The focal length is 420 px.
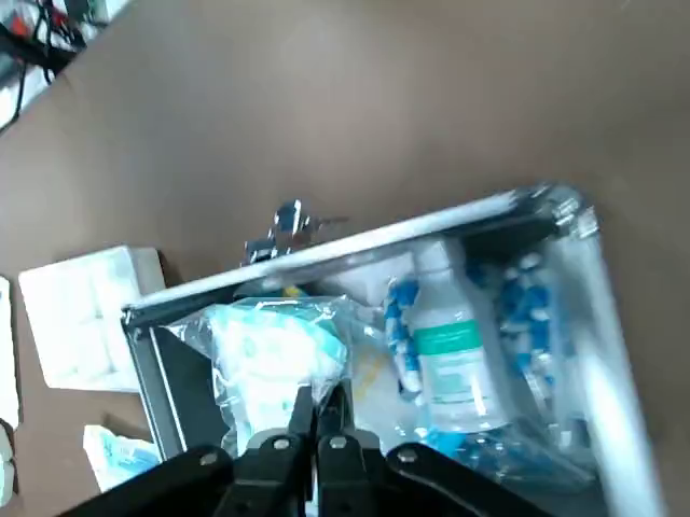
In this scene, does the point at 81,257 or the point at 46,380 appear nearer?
the point at 81,257

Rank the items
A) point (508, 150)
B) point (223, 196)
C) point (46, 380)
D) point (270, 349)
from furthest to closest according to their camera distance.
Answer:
point (46, 380), point (223, 196), point (508, 150), point (270, 349)

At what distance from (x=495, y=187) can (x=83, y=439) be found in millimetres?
570

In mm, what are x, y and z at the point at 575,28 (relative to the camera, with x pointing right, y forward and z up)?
(119, 216, 121)

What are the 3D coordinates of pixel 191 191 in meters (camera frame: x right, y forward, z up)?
(-0.140, 0.375, 0.062)

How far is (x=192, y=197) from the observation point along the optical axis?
37.5cm

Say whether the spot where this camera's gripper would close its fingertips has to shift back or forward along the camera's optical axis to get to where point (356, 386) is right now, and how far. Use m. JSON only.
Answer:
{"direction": "forward", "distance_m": 0.100}

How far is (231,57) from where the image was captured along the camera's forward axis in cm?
33.0

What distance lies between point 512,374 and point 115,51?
443mm

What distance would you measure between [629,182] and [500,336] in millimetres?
104

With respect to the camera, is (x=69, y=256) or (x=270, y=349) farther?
(x=69, y=256)

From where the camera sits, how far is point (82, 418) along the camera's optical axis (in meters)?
0.542

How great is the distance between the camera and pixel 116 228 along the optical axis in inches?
17.33

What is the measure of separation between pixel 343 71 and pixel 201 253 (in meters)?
0.204

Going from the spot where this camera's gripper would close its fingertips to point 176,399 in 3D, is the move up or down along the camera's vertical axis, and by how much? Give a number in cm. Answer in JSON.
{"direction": "down", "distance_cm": 3.2}

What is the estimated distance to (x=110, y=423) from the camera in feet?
1.672

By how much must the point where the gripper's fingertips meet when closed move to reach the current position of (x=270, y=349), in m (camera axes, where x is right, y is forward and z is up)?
(-0.022, 0.011, 0.019)

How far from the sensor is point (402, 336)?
9.58 inches

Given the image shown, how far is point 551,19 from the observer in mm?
220

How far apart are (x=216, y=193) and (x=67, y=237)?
0.257 meters

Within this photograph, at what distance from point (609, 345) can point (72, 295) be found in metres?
0.531

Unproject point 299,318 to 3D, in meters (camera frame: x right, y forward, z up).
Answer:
(-0.018, 0.163, -0.023)

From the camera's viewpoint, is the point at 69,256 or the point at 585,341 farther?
the point at 69,256

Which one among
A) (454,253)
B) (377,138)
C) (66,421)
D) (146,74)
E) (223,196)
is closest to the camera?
(454,253)

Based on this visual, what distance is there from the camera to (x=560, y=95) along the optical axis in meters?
0.223

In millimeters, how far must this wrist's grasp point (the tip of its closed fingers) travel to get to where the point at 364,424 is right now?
112

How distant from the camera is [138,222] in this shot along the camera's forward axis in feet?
1.377
